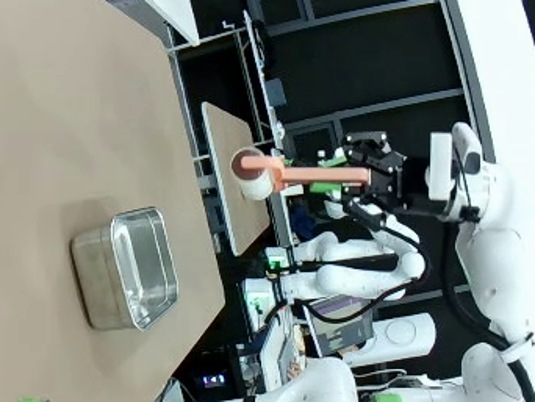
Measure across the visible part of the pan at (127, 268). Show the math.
Actual size ≈ 11.8 cm
Edge pixels: (112, 218), (139, 331)
Size in the image = √((139 - 112)² + (331 - 218)²) = 116 px
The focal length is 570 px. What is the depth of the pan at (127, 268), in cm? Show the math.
Distance = focal length × actual size / size in the image = 570 × 11.8 / 116 = 58.0 cm
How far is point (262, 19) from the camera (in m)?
3.891
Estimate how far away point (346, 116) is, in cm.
392.1
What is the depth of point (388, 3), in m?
3.667
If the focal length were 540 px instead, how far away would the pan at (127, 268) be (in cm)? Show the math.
Distance = focal length × actual size / size in the image = 540 × 11.8 / 116 = 54.9 cm
